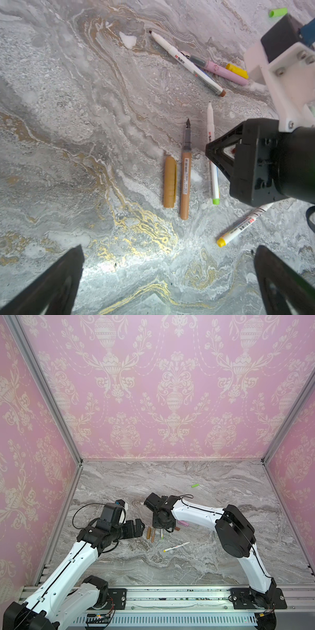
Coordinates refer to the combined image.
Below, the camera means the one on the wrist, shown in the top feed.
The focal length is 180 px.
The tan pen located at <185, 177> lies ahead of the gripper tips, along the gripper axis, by five inches.
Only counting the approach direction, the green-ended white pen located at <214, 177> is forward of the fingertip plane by six inches.
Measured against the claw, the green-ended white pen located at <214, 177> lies right.
